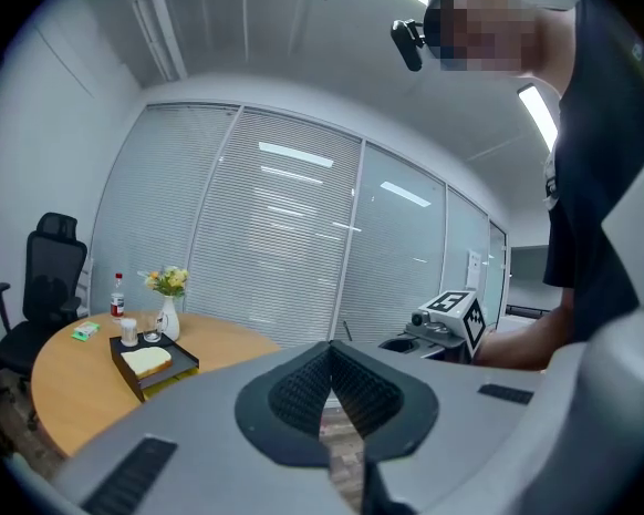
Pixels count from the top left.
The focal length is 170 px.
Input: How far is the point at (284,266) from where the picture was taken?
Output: About 112.4 cm.
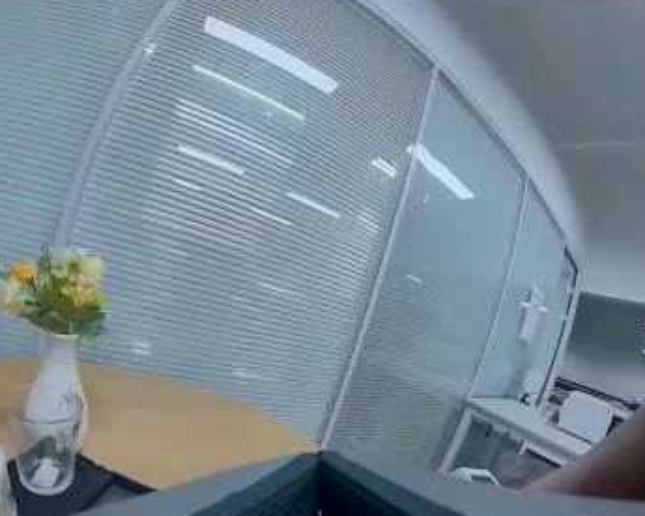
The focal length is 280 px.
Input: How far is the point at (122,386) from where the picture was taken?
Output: About 56.7 cm.
